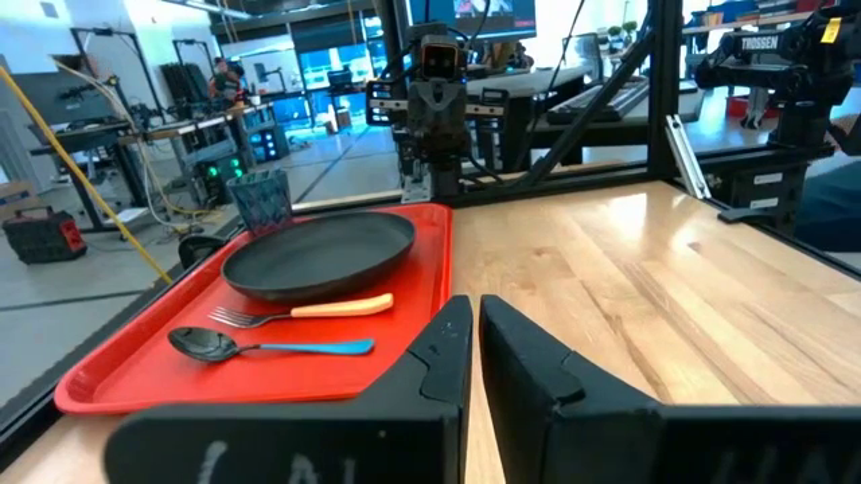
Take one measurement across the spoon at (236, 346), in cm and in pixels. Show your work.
True size ≈ 17.5 cm
Edge pixels: (169, 342), (349, 354)
Size in the image = √((349 - 169)² + (354 - 342)²) = 180 px
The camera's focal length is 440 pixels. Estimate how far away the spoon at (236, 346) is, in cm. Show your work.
Distance from the camera = focal length × true size / size in the image = 440 × 17.5 / 180 = 42.8 cm
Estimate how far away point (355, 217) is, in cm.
66.8
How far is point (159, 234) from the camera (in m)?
3.764
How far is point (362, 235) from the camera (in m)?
0.641
